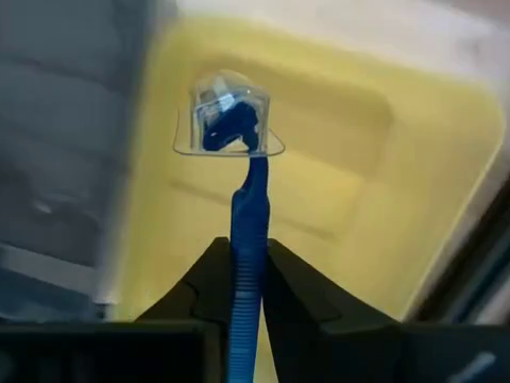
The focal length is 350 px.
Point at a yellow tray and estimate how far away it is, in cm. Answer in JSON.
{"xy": [389, 129], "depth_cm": 18.6}
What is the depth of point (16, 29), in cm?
18.0
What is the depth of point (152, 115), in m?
0.191
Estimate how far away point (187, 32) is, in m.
0.175
